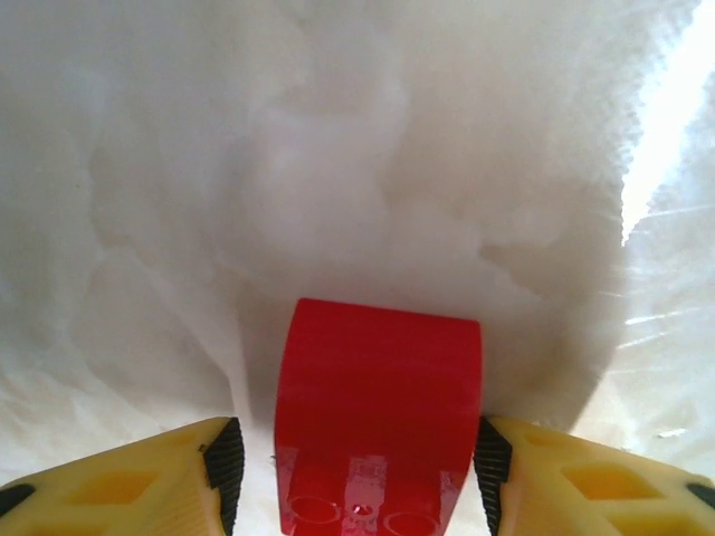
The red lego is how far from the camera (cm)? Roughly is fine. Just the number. 7
